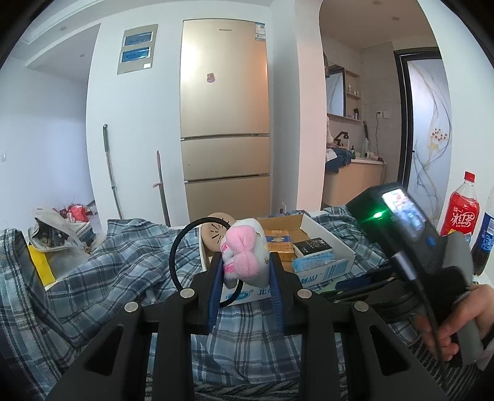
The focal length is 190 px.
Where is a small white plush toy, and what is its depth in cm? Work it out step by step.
Pixel: (244, 244)
Opposite edges: (222, 253), (269, 253)
Size in the image = 269 - 222 = 47 px
Physical size ≈ 2.9 cm
Depth = focal length × physical size / size in the image = 190 × 2.9 / 47 = 11.7 cm
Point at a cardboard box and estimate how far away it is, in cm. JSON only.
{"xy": [301, 227], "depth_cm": 43.4}
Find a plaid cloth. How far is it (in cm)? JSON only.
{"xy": [246, 341], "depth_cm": 17.8}
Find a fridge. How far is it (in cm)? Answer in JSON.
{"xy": [223, 61], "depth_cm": 84.2}
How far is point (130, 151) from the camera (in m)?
1.302
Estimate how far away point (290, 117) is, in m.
1.279
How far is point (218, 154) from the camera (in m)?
1.033
